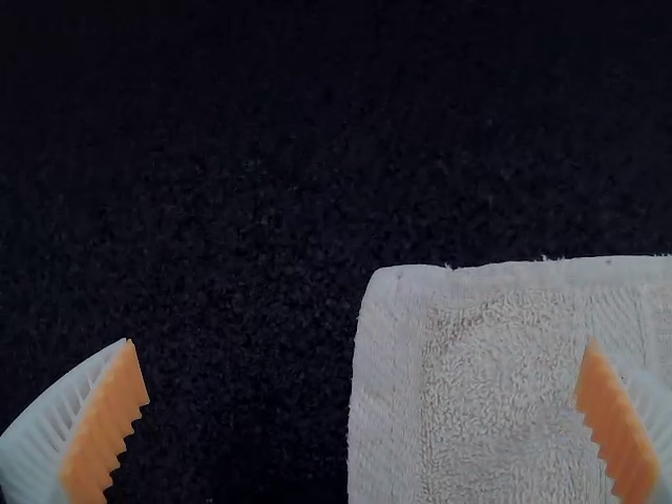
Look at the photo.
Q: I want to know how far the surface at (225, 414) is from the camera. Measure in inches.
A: Approx. 6 inches
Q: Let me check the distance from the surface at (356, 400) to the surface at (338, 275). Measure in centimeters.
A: Approx. 3 centimeters
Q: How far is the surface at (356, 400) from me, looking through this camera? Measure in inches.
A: Approx. 6 inches
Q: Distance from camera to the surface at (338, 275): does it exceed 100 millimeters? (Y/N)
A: Y
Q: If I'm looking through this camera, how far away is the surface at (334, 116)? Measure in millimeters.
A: Approx. 177 millimeters
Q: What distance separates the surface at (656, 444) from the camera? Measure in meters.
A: Approx. 0.09 meters
